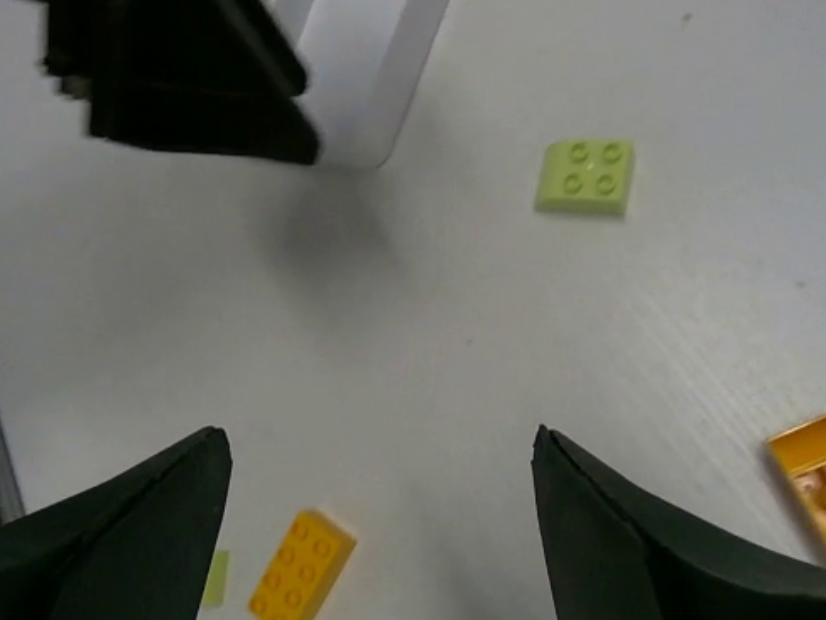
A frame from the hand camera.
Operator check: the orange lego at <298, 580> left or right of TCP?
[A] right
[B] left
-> [B]
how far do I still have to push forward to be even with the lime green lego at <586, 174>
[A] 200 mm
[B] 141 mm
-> [A]
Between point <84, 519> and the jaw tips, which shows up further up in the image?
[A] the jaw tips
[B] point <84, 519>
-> [A]
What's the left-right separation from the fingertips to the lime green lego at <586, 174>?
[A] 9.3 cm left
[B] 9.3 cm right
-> [B]
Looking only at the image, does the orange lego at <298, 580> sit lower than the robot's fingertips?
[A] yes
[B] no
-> [A]
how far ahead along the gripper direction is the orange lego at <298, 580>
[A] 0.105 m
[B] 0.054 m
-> [B]
